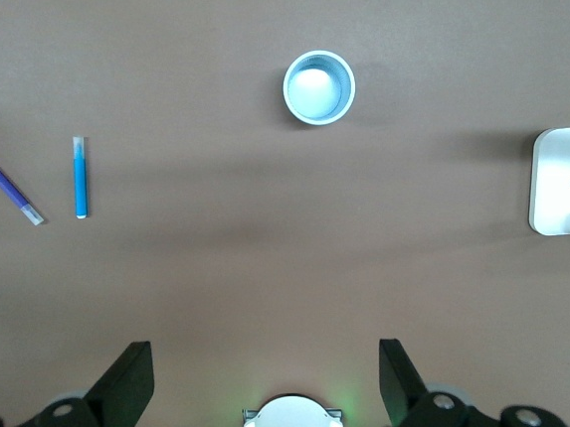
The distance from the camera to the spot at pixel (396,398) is 124 millimetres.
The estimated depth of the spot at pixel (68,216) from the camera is 638 millimetres.
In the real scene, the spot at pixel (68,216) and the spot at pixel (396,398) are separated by 650 millimetres, point to point.
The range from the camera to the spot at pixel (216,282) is 662 millimetres.
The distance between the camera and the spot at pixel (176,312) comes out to 681 millimetres.
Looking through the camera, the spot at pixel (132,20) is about 550 millimetres away.
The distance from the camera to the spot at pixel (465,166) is 591 millimetres.
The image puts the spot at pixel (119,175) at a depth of 616 millimetres.
